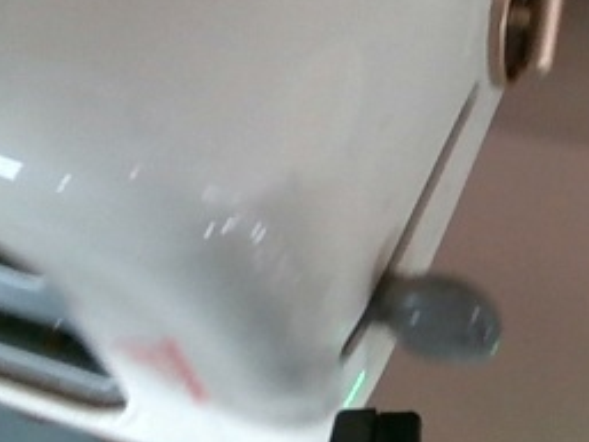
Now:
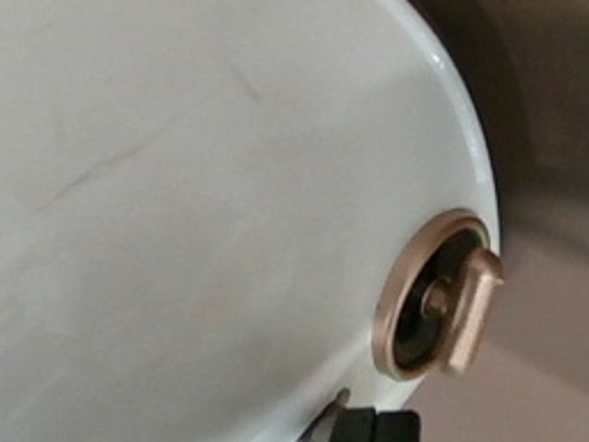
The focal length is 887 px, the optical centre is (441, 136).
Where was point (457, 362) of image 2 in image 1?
[543, 64]
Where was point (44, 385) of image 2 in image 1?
[321, 32]
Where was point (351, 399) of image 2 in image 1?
[478, 96]
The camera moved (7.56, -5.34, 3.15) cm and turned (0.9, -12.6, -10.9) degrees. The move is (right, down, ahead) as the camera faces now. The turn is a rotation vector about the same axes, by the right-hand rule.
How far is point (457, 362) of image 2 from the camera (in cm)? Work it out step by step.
Same point in image 1: (543, 64)
Lens distortion: small
With the camera's turn undone = (543, 64) rotated by (-0.9, 12.6, 10.9) degrees = (759, 115)
Parallax in x = 759 - 457 = 302 px
Pixels from centre = 759 - 441 = 318 px
Depth = (focal length * move right - pixels from centre * move ahead) / parallax = (887 * 7.56 - 318 * 3.15) / 302 = (6705.72 - 1001.7) / 302 = 5704.02 / 302 = 18.9 cm
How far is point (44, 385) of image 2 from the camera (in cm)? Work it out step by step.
Same point in image 1: (321, 32)
Lens distortion: small
With the camera's turn undone = (321, 32) rotated by (-0.9, 12.6, 10.9) degrees = (536, 44)
Parallax in x = 536 - 44 = 492 px
Pixels from centre = 536 - 441 = 95 px
Depth = (focal length * move right - pixels from centre * move ahead) / parallax = (887 * 7.56 - 95 * 3.15) / 492 = (6705.72 - 299.25) / 492 = 6406.47 / 492 = 13.0 cm
